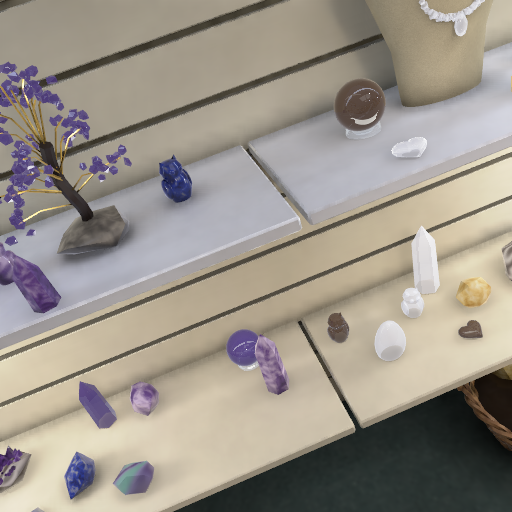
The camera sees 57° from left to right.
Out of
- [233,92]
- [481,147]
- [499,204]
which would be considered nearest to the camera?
[481,147]

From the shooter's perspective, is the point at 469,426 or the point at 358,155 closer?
the point at 358,155

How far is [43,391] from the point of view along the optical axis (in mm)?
926

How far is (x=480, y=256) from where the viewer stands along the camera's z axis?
1.005m

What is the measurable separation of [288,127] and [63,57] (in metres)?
0.354

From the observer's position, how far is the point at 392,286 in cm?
100.6

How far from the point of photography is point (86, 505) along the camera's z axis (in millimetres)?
784

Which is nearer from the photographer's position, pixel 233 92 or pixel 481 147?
pixel 481 147

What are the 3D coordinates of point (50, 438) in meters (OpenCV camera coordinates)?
(-0.408, 0.362, 0.927)

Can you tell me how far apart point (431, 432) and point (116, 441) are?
68.6 centimetres

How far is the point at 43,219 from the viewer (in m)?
0.757

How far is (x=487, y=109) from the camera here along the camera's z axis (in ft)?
2.067

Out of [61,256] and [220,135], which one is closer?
[61,256]

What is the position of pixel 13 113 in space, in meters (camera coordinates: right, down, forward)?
(-0.348, -0.205, 0.670)

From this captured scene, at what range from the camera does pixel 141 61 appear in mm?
681

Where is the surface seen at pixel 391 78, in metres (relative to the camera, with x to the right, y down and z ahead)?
(0.231, -0.302, 0.795)

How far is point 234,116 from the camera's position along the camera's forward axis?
2.481 ft

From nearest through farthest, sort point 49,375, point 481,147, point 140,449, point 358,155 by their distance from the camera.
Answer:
point 481,147
point 358,155
point 140,449
point 49,375

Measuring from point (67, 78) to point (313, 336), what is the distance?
2.089 ft

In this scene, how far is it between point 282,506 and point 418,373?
1.497 ft

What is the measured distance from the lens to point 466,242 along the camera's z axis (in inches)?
40.50

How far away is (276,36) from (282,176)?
9.38 inches

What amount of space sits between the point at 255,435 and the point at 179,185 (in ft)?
1.470
